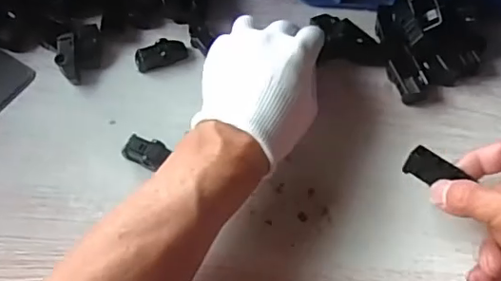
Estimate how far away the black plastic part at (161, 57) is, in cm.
47.8
